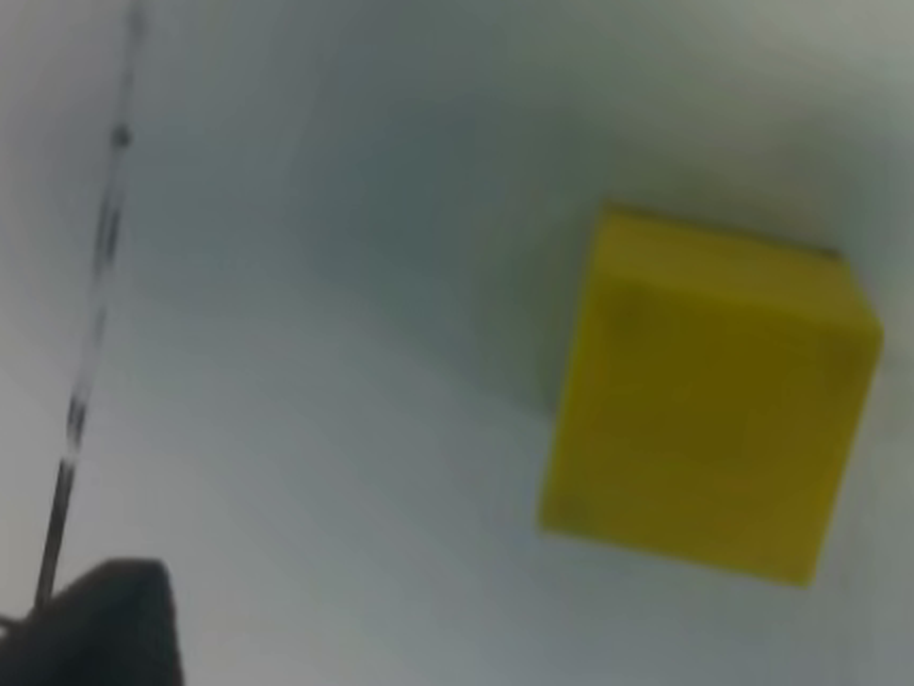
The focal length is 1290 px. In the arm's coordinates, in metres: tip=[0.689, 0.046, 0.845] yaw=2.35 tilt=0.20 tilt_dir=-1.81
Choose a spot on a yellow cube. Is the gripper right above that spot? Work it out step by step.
Yellow cube: pixel (710, 399)
Where the gripper would land: (676, 489)
Offset right in the picture ≈ 0.004 m
Offset up in the picture ≈ 0.011 m
Picture right, in the arm's axes = (cos(yaw), sin(yaw)) = (cos(2.35), sin(2.35)) = (-0.703, 0.711)
Picture up, in the arm's axes = (-sin(yaw), cos(yaw)) = (-0.711, -0.703)
Move = offset right * picture right + offset up * picture up = 0.004 * (-0.703, 0.711) + 0.011 * (-0.711, -0.703) = (-0.011, -0.005) m
Goal = tip + move = (0.689, 0.046) + (-0.011, -0.005) = (0.678, 0.041) m
Distance to move = sqrt((-0.011)^2 + (-0.005)^2) = 0.012 m
Lined up (within 0.02 m)? 0.012 < 0.02, so yes
